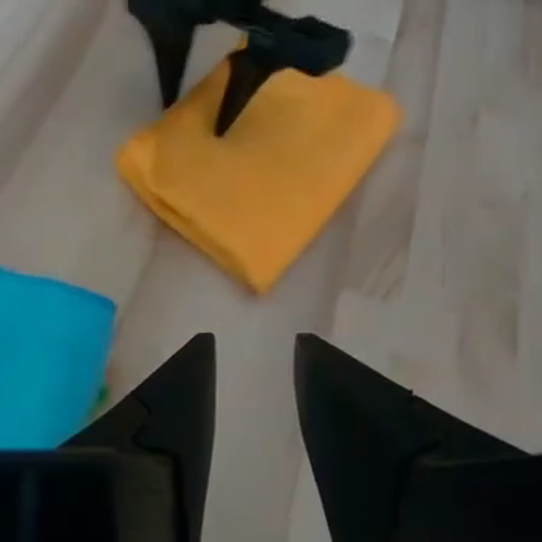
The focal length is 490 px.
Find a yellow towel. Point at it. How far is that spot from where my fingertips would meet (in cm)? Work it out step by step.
Where the fingertips would meet: at (261, 361), depth ≈ 11.0 cm
Yellow towel: at (247, 188), depth ≈ 35.8 cm
Ahead = object depth − fingertip depth = 35.8 − 11.0 = 24.8 cm
Right of the fingertips ≈ 1.3 cm
Down from the fingertips ≈ -8.3 cm
Total distance = √(ahead² + right² + down²) = √(24.8² + 1.3² + (-8.3)²) = 26.2 cm
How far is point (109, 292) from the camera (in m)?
0.32
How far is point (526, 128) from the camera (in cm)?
45.4
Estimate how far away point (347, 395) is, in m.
0.07
